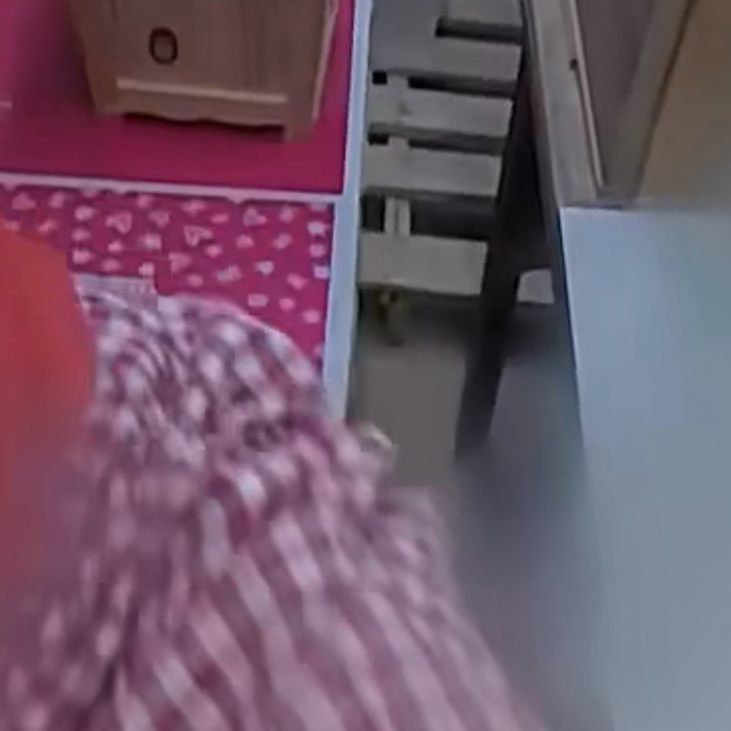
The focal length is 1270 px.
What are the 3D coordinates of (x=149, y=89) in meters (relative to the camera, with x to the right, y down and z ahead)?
(-0.196, -0.250, 1.124)

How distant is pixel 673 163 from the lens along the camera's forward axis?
0.712 metres

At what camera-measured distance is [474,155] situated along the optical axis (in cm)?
170.0

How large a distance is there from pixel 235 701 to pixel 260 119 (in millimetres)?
966

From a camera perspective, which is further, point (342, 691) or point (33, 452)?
point (33, 452)

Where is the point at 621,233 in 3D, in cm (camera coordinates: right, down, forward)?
(14.3, -7.4, 71.6)

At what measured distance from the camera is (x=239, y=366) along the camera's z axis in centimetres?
26.6

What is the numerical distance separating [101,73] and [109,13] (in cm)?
5.6

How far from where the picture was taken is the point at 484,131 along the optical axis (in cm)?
168.6

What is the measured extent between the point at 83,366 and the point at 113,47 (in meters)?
0.915

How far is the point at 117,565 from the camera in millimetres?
235

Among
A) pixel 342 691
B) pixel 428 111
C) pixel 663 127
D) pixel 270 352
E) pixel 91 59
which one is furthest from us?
pixel 428 111

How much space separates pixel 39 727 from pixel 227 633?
4.3 centimetres

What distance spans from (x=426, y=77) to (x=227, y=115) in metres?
0.736

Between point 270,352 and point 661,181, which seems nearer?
point 270,352

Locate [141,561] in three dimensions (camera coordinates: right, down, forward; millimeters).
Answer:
(-42, 36, 238)

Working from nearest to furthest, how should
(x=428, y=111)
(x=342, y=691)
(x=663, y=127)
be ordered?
(x=342, y=691)
(x=663, y=127)
(x=428, y=111)

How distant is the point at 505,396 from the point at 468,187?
351 mm

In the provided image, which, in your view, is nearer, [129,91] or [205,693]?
[205,693]

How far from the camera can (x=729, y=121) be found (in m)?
0.684

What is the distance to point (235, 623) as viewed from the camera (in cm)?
22.6

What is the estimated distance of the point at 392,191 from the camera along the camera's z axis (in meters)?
1.637

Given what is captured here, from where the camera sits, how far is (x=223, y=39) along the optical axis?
1.093 metres
